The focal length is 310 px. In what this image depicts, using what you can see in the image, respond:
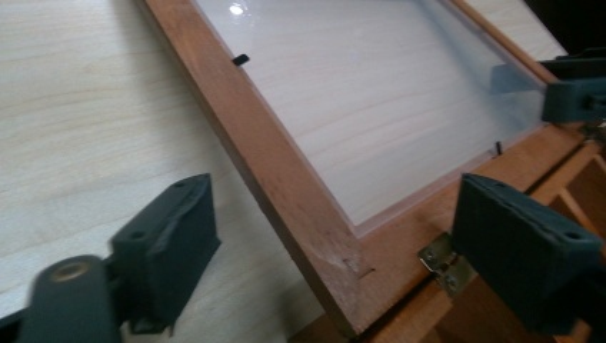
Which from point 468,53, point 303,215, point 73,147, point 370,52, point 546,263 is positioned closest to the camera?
point 546,263

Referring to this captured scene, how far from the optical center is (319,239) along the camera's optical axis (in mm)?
79

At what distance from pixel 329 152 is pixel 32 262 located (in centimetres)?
12.2

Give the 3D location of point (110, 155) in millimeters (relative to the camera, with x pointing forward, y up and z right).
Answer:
(114, 6, -71)

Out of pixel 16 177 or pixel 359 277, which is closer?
pixel 359 277

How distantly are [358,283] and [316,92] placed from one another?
0.404 ft

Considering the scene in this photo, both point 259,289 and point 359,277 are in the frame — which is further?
point 259,289

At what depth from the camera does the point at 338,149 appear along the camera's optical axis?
163 millimetres

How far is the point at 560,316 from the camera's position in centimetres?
6.3

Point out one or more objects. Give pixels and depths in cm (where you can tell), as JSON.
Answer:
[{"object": "brass hinge", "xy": [442, 260], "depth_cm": 8.7}, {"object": "clear pane", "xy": [372, 92]}, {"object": "side rail", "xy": [272, 165], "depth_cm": 8.8}]

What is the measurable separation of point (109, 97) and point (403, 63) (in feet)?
0.628

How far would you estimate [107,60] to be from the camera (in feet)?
0.422

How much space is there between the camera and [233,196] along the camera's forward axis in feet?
0.419

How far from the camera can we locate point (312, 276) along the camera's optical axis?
7.6cm

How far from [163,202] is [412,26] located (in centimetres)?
26.0

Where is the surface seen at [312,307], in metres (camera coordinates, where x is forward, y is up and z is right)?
(0.122, -0.054, 0.004)

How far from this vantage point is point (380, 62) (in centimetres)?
21.6

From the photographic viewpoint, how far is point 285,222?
0.257 ft
